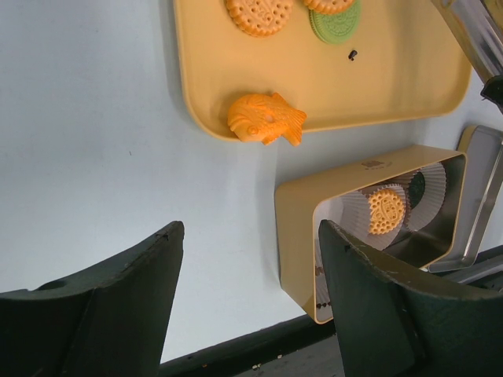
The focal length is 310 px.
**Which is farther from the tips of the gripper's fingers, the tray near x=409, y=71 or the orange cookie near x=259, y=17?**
tray

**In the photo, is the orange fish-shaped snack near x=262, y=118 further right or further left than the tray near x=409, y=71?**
left

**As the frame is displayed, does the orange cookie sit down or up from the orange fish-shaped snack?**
up

